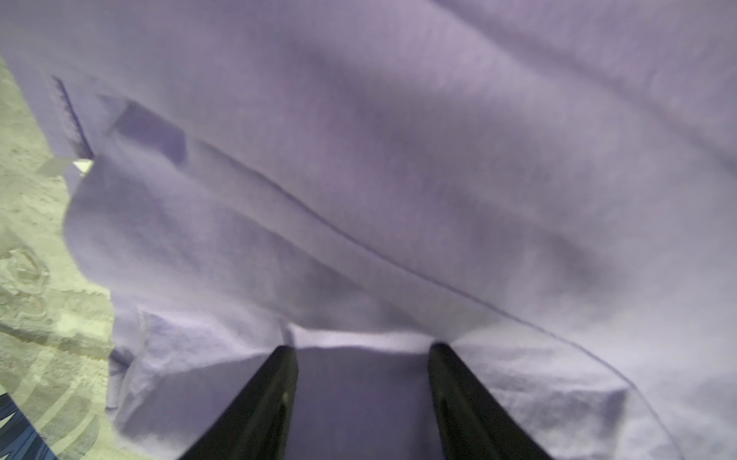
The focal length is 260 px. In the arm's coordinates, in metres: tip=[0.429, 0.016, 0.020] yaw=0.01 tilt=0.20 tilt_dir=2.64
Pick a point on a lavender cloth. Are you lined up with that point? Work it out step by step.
Lavender cloth: at (469, 112)
Going straight down, the gripper lands at: (367, 341)
Offset right in the image ≈ 0.027 m
Offset up in the image ≈ 0.081 m
Image right, in the arm's axes = (cos(yaw), sin(yaw)) = (cos(0.01), sin(0.01)) = (1.000, 0.010)
Image up, in the arm's axes = (-sin(yaw), cos(yaw)) = (-0.010, 1.000)
Move = offset right × image right + offset up × image up = 0.027 × (1.000, 0.010) + 0.081 × (-0.010, 1.000) = (0.026, 0.081) m
Goal = tip + move = (0.429, 0.016) + (0.026, 0.081) = (0.455, 0.097) m
Distance to move = √(0.026² + 0.081²) = 0.085 m
Lined up (within 0.02 m)? 0.085 ≥ 0.02, so no
